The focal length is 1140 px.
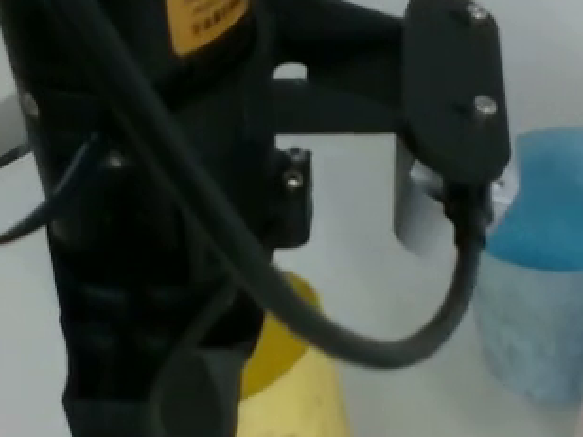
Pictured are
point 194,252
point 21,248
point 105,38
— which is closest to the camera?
point 105,38

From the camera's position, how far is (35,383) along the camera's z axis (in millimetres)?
512

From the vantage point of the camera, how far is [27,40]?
9.45 inches

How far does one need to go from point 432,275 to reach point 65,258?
0.926ft

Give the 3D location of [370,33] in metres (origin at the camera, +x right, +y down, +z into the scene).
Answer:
(0.019, -0.046, 0.294)

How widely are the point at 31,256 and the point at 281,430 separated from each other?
0.250 metres

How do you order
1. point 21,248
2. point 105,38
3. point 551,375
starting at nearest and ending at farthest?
point 105,38
point 551,375
point 21,248

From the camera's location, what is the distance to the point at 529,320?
417 millimetres

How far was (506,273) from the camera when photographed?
1.318ft

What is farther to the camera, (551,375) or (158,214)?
(551,375)

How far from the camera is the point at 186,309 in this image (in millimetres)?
263

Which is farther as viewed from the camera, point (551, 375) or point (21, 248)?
point (21, 248)

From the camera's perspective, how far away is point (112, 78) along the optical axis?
0.224m

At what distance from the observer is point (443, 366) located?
0.480m

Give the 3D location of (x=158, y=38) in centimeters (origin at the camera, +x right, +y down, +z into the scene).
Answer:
(-2.7, -3.7, 23.9)

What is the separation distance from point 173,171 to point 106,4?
0.036 m

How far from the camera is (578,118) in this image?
588mm

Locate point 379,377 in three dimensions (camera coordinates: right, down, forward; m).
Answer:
(0.037, 0.067, 0.481)

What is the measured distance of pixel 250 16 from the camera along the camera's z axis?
0.868 ft

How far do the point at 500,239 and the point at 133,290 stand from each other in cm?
23.9

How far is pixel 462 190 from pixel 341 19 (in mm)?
55

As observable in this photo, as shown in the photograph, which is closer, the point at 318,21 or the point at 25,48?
the point at 25,48

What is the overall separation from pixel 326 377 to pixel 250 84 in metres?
0.138
